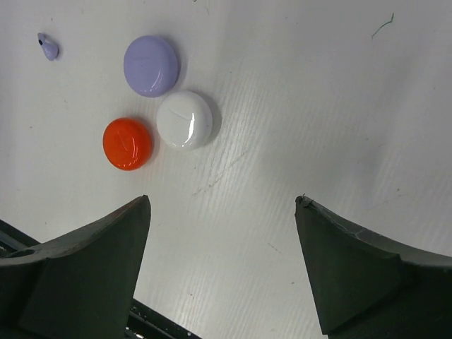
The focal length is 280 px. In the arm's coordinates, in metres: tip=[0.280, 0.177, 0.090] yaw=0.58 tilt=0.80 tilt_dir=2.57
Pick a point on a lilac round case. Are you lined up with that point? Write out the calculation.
Lilac round case: pixel (151, 67)
Where the gripper would land if lowered vertically: (261, 175)
Gap right in the image: about -0.087 m
Gap up in the image: about 0.087 m
Image right, in the arm's axes = (cos(yaw), sin(yaw)) = (cos(0.58), sin(0.58)) = (0.836, 0.548)
Image up, in the arm's axes = (-sin(yaw), cos(yaw)) = (-0.548, 0.836)
Move = gap right * image right + gap up * image up = -0.087 * (0.836, 0.548) + 0.087 * (-0.548, 0.836) = (-0.120, 0.025) m
Target = tip + move = (0.280, 0.177) + (-0.120, 0.025) = (0.160, 0.202) m
Length of the move = sqrt((-0.120)^2 + 0.025^2) = 0.123 m
Lined up (within 0.02 m)? 0.123 >= 0.02, so no
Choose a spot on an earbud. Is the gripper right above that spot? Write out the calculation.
Earbud: pixel (51, 49)
Where the gripper would land if lowered vertically: (261, 175)
Gap right in the image: about -0.215 m
Gap up in the image: about 0.115 m
Image right, in the arm's axes = (cos(yaw), sin(yaw)) = (cos(0.58), sin(0.58)) = (0.836, 0.548)
Image up, in the arm's axes = (-sin(yaw), cos(yaw)) = (-0.548, 0.836)
Move = gap right * image right + gap up * image up = -0.215 * (0.836, 0.548) + 0.115 * (-0.548, 0.836) = (-0.243, -0.022) m
Target = tip + move = (0.280, 0.177) + (-0.243, -0.022) = (0.037, 0.155) m
Length of the move = sqrt((-0.243)^2 + (-0.022)^2) = 0.244 m
Lined up (within 0.02 m)? 0.244 >= 0.02, so no
